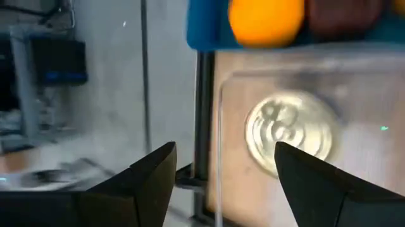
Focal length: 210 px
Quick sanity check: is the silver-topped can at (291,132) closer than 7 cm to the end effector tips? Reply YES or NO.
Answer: NO.
